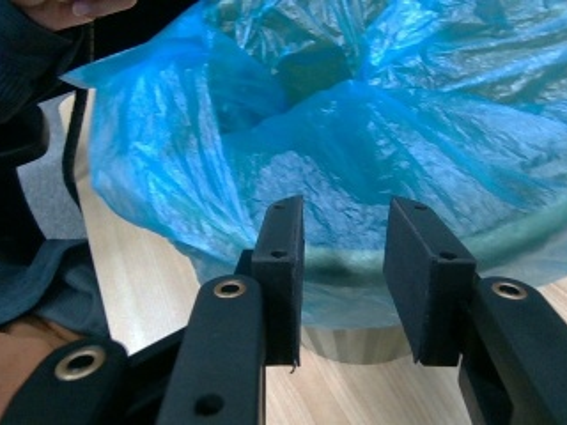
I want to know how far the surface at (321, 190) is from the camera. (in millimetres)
141 millimetres.

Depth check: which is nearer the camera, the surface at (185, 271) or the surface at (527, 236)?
The surface at (527, 236).

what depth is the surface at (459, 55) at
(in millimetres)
179 millimetres.

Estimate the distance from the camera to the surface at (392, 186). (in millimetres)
129 millimetres.

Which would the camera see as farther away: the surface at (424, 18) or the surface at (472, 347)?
The surface at (424, 18).

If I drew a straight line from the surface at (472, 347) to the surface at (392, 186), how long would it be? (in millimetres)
70 millimetres.

